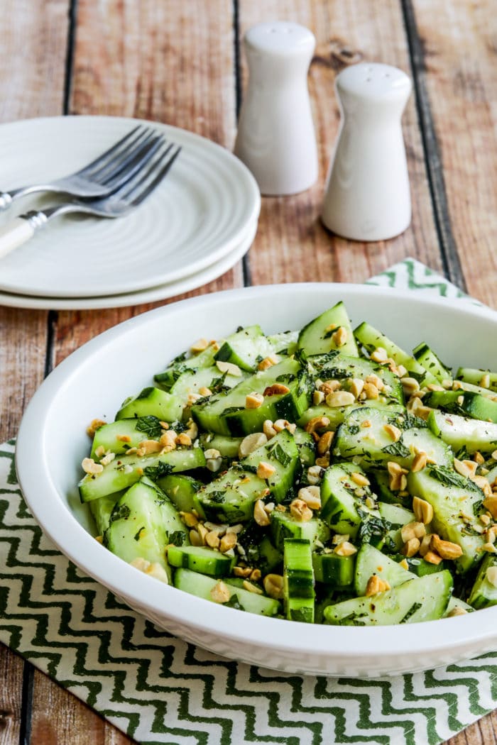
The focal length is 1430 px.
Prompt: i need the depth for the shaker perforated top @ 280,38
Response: around 79.0 centimeters

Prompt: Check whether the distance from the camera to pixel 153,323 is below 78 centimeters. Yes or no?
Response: yes

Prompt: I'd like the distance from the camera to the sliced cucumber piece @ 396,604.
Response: around 52.6 centimeters

